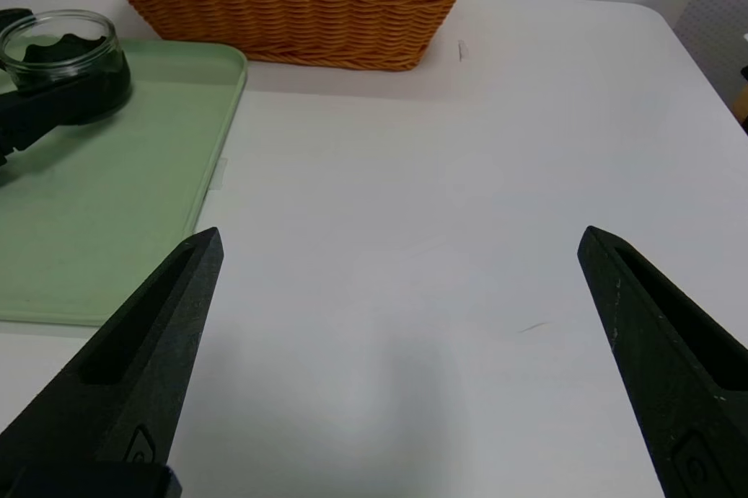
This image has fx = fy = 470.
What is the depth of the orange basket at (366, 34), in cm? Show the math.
Physical span ≈ 22.9 cm
Edge pixels: (159, 35), (433, 35)
Span in the image = 433 - 159 = 274 px
Distance from the camera = focal length · physical span / span in the image = 470 · 22.9 / 274 = 39.3 cm
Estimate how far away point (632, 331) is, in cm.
9.9
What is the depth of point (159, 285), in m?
0.100
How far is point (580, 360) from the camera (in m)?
0.244
